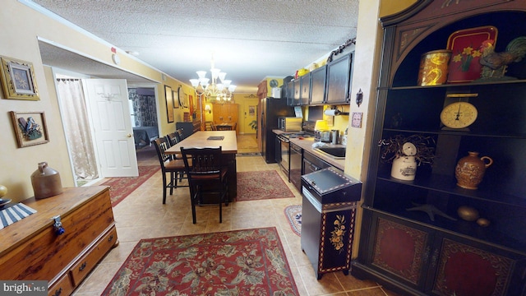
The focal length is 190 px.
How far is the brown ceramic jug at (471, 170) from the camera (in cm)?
121.1
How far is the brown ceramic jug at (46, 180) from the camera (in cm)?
157.8
